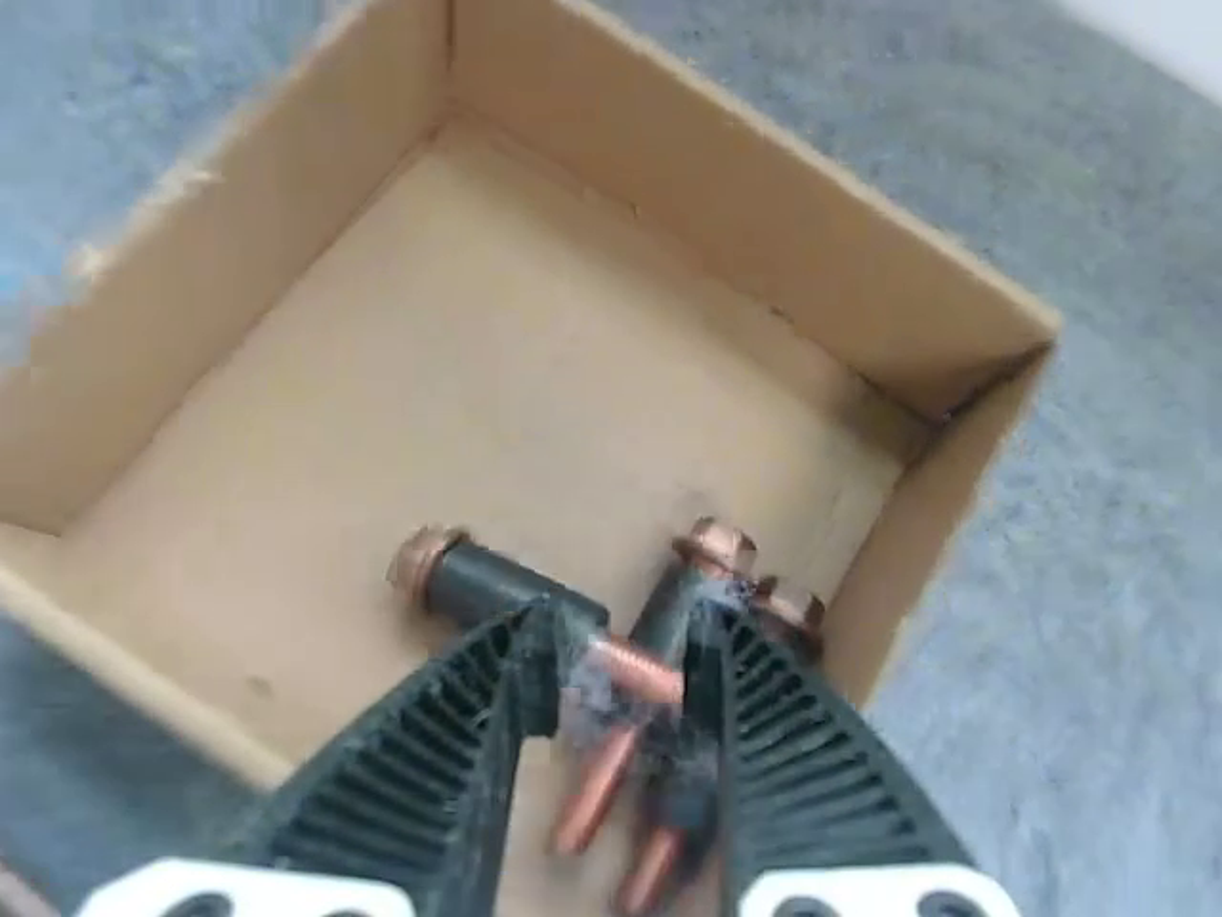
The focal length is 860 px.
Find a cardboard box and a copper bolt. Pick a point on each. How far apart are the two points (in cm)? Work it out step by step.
Cardboard box: pixel (503, 281), depth ≈ 21.5 cm
Copper bolt: pixel (579, 822), depth ≈ 17.7 cm
Difference across the image ≈ 12.0 cm
Depth difference = 21.5 − 17.7 = 3.8 cm
Total distance = √(difference across the image² + depth difference²) = √(12.0² + 3.8²) = 12.6 cm
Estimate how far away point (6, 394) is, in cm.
14.4
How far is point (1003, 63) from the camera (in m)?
0.26
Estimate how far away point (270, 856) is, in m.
0.07
